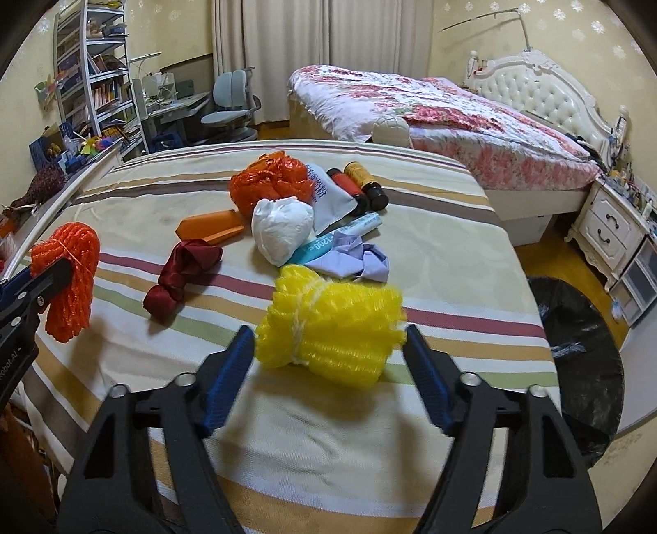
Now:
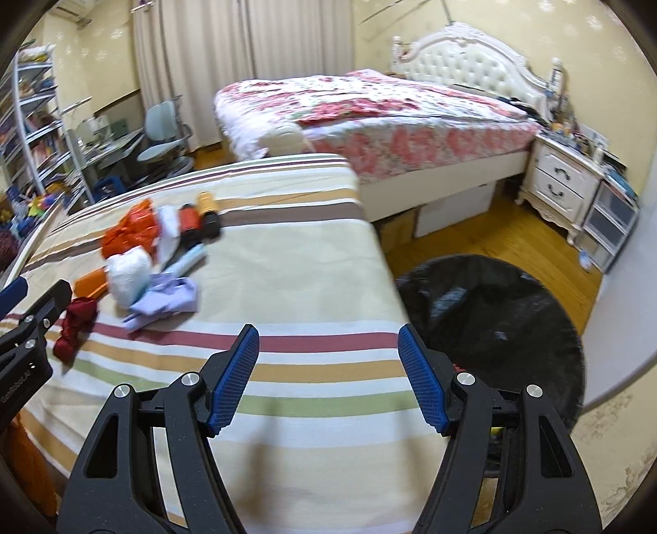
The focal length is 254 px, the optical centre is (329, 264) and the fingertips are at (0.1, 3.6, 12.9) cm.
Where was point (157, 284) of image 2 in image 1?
[341, 244]
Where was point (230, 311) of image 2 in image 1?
[423, 288]
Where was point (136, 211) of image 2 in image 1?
[284, 159]
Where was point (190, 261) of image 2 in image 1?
[366, 228]
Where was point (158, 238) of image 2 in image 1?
[317, 195]
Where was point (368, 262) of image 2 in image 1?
[518, 266]
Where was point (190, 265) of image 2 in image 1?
[364, 233]
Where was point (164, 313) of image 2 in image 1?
[356, 278]
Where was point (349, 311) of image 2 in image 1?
[516, 304]
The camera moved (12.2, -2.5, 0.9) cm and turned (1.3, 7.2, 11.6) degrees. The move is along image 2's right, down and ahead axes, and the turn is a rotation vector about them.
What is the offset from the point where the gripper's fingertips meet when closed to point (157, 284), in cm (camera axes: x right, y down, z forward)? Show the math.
In image 1: (341, 244)
Lens distortion: too large to triangulate
Depth by eye ≈ 17.0 cm
Right of the camera ≈ -13.8 cm
Down from the camera ≈ 1.6 cm
From the fingertips = (right, down, depth) - fingertips = (-13.8, 1.6, 17.0) - (0.1, 3.6, 12.9) = (-13.9, -2.0, 4.1) cm
Between the fingers? no
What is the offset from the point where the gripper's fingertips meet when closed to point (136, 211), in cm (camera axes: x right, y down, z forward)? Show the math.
In image 1: (284, 159)
Lens distortion: too large to triangulate
Depth by eye ≈ 20.9 cm
Right of the camera ≈ -20.7 cm
Down from the camera ≈ -5.7 cm
From the fingertips = (right, down, depth) - fingertips = (-20.7, -5.7, 20.9) - (0.1, 3.6, 12.9) = (-20.8, -9.3, 8.0) cm
Between the fingers? no
